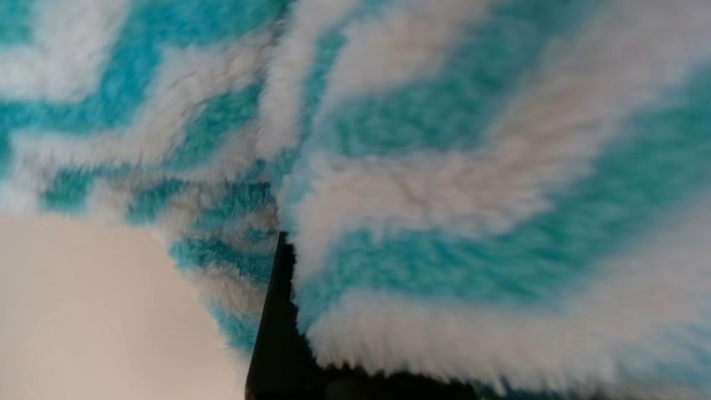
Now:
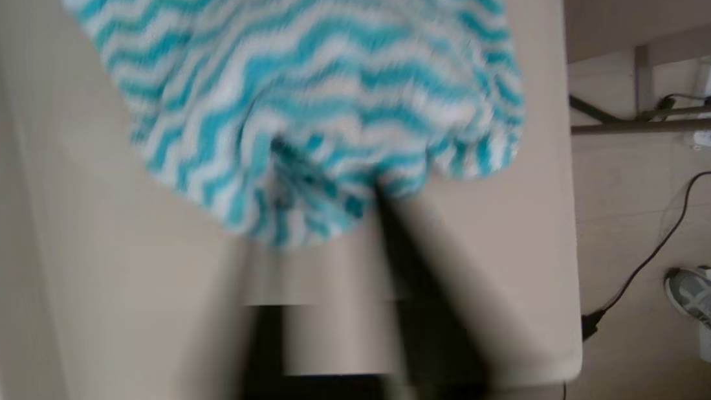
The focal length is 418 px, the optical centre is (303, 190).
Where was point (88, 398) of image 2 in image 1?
out of view
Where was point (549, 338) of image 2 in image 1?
out of view
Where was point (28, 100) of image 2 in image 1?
out of view
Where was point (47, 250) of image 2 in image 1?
out of view
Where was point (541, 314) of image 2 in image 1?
out of view
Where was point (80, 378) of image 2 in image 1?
out of view
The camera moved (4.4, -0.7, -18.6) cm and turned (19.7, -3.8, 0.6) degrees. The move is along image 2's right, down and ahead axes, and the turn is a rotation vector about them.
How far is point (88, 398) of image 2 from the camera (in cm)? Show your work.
In image 1: out of view, so can't triangulate
Depth by eye ≈ 30.2 cm
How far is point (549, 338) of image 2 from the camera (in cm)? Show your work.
In image 1: out of view, so can't triangulate
Depth by eye ≈ 30.1 cm
